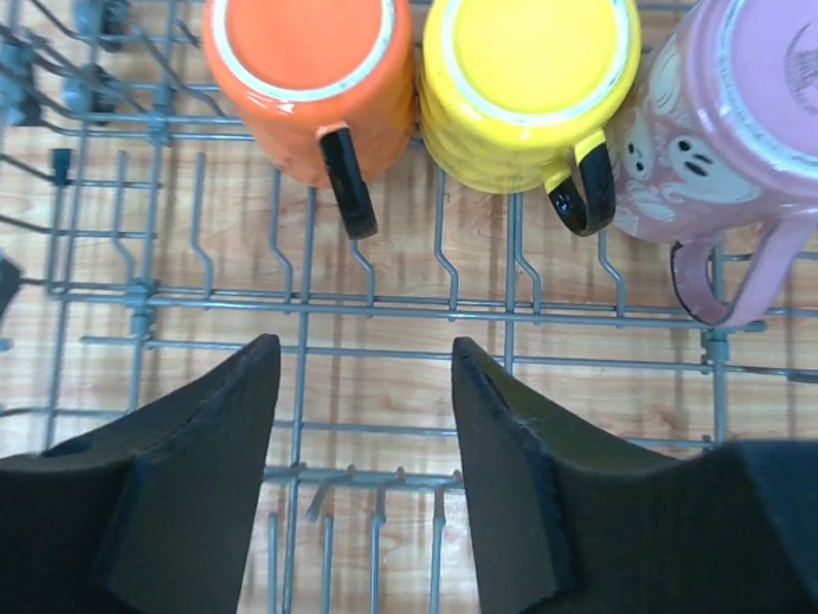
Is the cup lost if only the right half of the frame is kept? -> No
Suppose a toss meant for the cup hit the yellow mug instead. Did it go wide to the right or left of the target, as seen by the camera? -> Left
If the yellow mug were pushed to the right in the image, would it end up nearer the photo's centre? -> No
